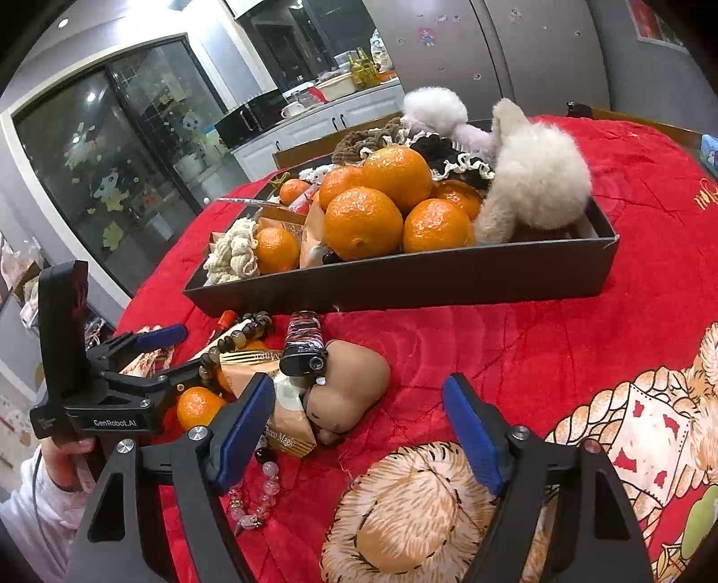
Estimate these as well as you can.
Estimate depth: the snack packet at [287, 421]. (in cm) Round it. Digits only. 11
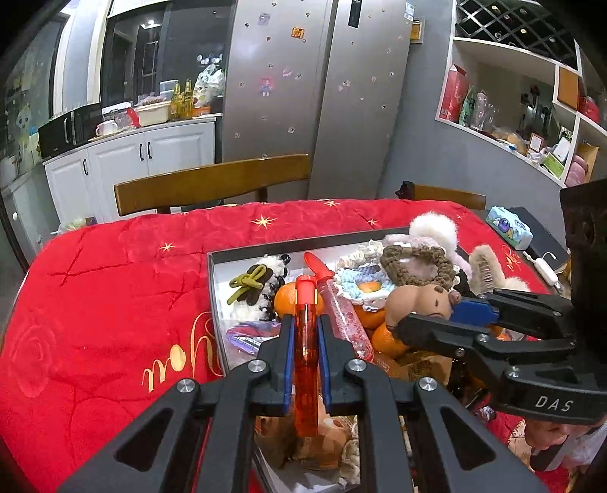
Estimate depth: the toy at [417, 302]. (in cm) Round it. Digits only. 12
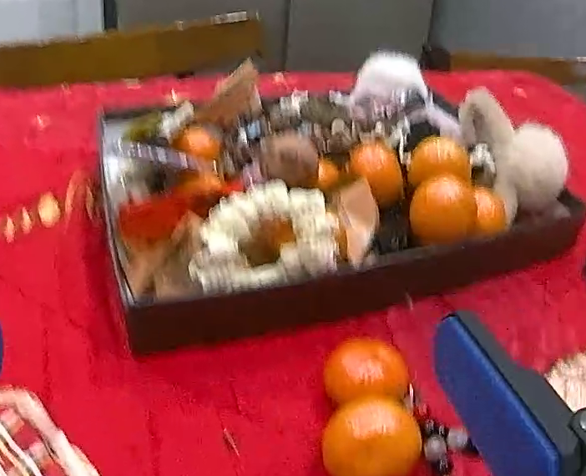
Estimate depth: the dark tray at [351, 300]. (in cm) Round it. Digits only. 27
